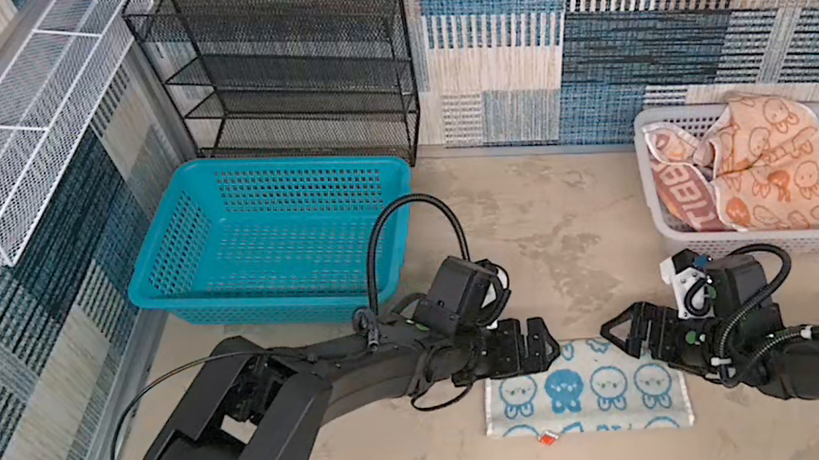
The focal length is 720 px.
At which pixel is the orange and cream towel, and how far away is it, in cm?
(775, 172), 114.0 cm
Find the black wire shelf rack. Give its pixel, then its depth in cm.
(262, 53), 111.3 cm
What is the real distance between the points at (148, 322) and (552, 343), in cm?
62.3
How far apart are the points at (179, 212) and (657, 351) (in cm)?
70.5
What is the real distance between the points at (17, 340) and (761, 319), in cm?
83.9
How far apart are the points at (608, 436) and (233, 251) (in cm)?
62.6
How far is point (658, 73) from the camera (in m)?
1.161
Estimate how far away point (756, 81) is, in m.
1.178
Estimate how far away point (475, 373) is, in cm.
83.9
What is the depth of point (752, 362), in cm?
70.8
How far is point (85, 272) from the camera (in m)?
0.959
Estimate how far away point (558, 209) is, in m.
1.149
